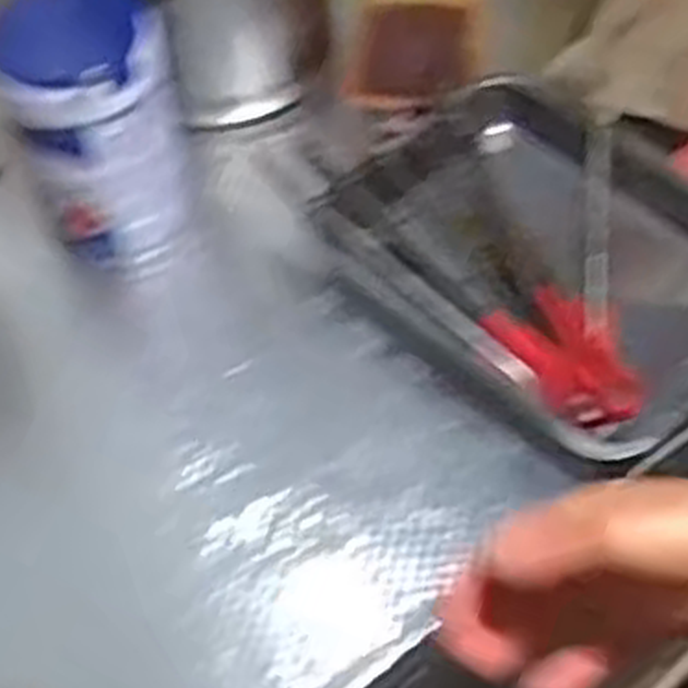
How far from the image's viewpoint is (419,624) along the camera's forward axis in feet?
2.503

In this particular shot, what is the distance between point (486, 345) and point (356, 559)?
186mm

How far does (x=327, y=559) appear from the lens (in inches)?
31.90

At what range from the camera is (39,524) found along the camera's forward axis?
84.0 cm

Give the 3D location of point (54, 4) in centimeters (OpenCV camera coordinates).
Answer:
(-21.6, -25.3, 92.6)

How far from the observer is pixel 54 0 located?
0.924 metres

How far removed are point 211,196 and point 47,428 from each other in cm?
29.4

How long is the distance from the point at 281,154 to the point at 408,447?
0.912ft

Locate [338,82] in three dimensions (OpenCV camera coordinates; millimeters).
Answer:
(-4, -237, 1097)

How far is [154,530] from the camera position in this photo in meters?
0.845

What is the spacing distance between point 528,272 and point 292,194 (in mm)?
211

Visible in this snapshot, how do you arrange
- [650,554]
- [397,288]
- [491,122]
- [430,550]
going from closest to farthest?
[650,554]
[430,550]
[397,288]
[491,122]

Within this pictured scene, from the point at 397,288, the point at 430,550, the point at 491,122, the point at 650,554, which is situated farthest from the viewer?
the point at 491,122

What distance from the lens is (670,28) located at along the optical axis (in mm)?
912

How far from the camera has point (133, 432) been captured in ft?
2.908

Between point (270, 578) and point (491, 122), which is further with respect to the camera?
point (491, 122)

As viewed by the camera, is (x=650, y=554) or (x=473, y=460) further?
(x=473, y=460)

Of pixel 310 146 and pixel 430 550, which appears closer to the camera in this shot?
pixel 430 550

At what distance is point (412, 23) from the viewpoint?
109.6 centimetres

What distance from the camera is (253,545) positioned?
822 mm

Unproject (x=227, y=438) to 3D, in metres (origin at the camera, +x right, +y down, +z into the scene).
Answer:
(-0.086, 0.070, 0.882)

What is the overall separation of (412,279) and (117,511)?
279mm

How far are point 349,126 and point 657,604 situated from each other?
2.034 ft
